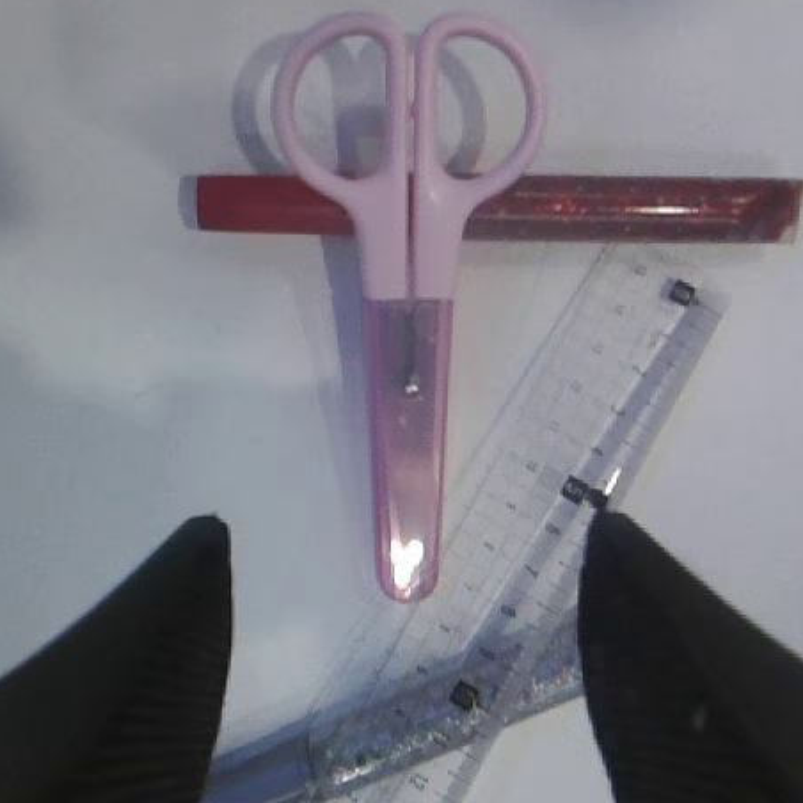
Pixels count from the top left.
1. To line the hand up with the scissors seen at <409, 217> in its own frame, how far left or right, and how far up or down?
Move the gripper 1 millimetre right and 34 millimetres up.
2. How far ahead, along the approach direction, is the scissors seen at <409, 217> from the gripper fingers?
72 millimetres along the approach axis.
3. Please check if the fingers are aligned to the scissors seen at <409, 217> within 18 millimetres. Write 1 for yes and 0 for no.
0
